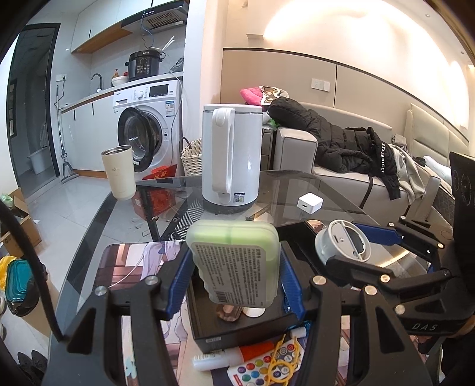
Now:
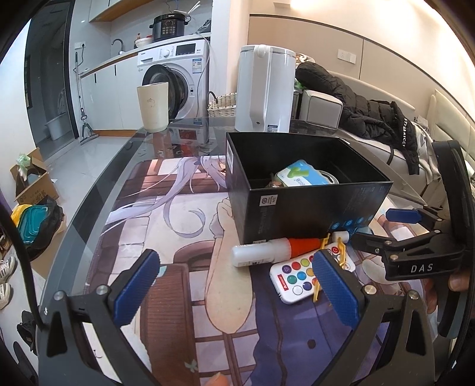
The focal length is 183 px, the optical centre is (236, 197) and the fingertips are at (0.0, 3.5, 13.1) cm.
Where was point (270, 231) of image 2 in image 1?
[223, 346]
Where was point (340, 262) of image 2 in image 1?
[292, 361]
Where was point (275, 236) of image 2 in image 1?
[229, 346]
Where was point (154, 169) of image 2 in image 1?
[122, 257]
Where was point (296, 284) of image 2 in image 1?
[249, 381]
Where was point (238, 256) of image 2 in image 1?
[197, 366]
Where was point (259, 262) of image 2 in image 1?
[216, 368]
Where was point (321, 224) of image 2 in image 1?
[277, 329]
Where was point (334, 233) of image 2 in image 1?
[290, 331]
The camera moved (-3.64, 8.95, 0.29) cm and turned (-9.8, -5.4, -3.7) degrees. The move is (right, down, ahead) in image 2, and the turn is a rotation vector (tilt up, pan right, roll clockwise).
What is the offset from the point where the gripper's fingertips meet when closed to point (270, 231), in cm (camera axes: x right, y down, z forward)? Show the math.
In image 1: (223, 346)
Lens distortion: too large to triangulate
Depth: about 15.2 cm
Right of the camera = (x - centre x) * depth / focal length = (270 - 236) * 15.2 / 183 = 2.8 cm
Down from the camera = (y - centre y) * depth / focal length = (231 - 197) * 15.2 / 183 = 2.8 cm
Offset = (right, down, depth) - fingertips = (2.8, 2.8, 15.2) - (0.0, 3.5, 13.1) = (2.8, -0.7, 2.1) cm
Is that point where the fingertips would close? no
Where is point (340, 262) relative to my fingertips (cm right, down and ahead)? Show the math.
In image 1: (292, 361)
Lens distortion: too large to triangulate
Depth: about 14.5 cm
Right of the camera: about 9.8 cm
Down from the camera: about 6.2 cm
Offset = (right, down, depth) - fingertips = (9.8, 6.2, 14.5) - (0.0, 3.5, 13.1) = (9.8, 2.7, 1.4) cm
Is that point where the fingertips would close? no
